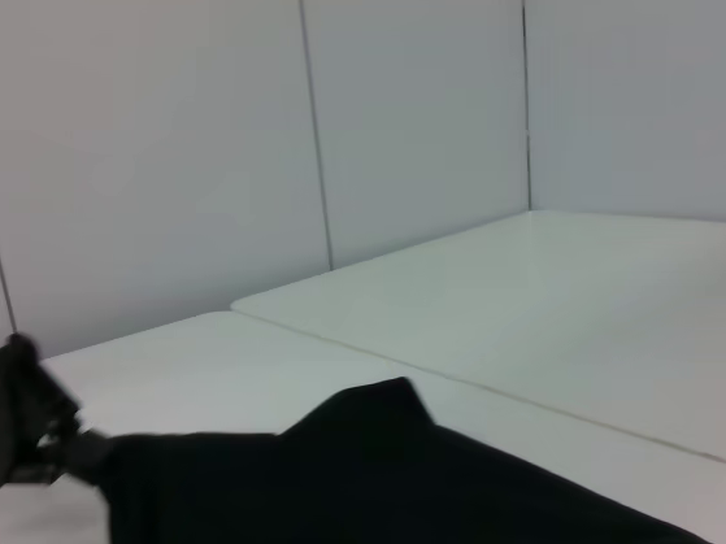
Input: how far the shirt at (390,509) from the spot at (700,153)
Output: approx 80.0 centimetres
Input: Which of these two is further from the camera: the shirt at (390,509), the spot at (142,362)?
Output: It's the spot at (142,362).
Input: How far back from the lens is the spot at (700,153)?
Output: 105.4 centimetres, roughly.
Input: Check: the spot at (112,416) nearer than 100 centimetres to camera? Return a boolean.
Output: True
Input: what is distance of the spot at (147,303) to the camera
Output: About 93.7 centimetres from the camera.
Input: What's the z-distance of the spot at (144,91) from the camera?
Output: Close to 89.0 centimetres.
